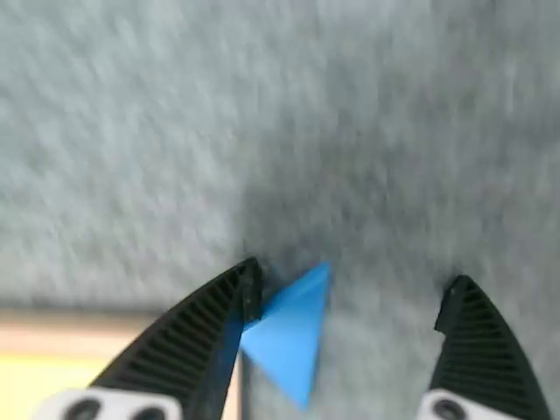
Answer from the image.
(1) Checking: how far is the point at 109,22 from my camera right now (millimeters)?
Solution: The camera is separated from the point at 109,22 by 102 mm.
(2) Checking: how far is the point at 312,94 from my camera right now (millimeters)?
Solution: The camera is separated from the point at 312,94 by 104 mm.
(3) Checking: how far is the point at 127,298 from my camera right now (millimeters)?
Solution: The camera is separated from the point at 127,298 by 122 mm.
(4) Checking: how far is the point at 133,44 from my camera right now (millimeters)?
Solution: The camera is separated from the point at 133,44 by 102 mm.
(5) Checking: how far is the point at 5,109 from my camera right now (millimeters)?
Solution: The camera is separated from the point at 5,109 by 108 mm.
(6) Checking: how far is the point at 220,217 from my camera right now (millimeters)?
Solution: The camera is separated from the point at 220,217 by 113 mm.
